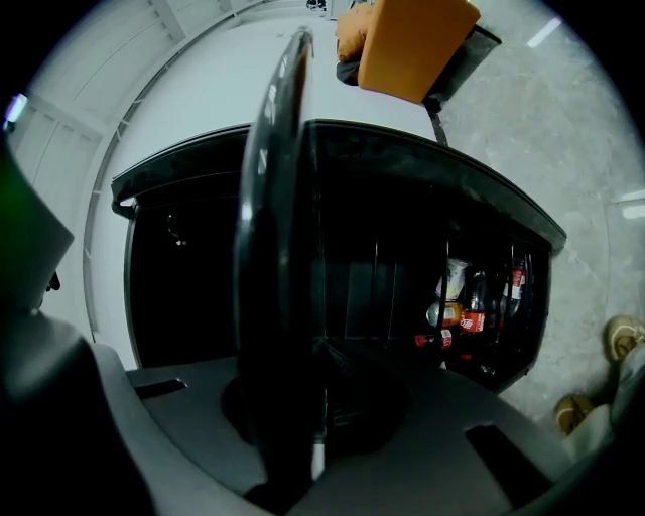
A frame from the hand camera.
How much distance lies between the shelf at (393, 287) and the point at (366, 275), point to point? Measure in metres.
0.092 m
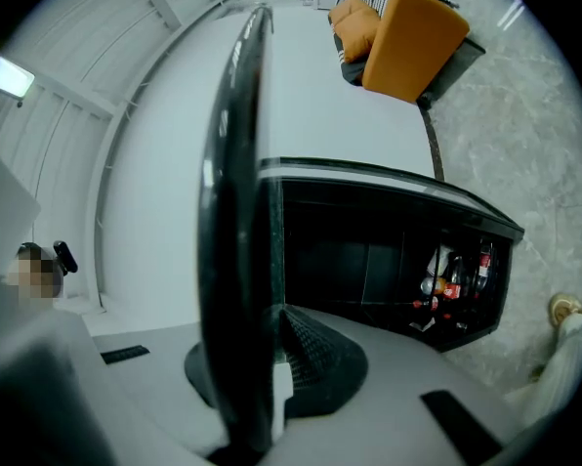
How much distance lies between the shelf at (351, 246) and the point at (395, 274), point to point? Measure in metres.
0.239 m
